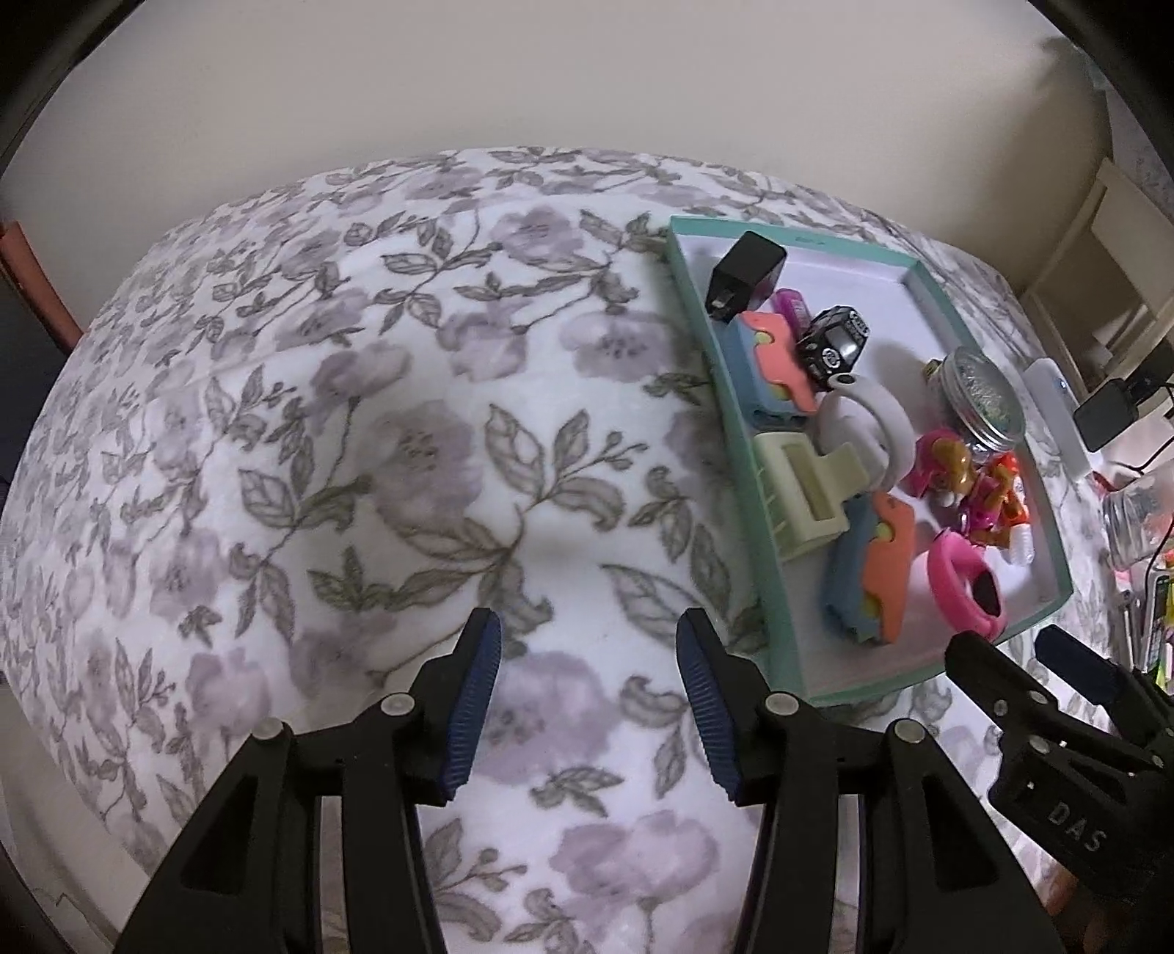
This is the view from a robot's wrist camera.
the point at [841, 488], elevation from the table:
25 mm
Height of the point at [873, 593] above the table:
22 mm
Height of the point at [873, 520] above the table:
22 mm
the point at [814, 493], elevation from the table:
27 mm
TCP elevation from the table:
52 mm
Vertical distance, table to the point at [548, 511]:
0 mm
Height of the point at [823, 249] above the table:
17 mm
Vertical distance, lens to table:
186 mm
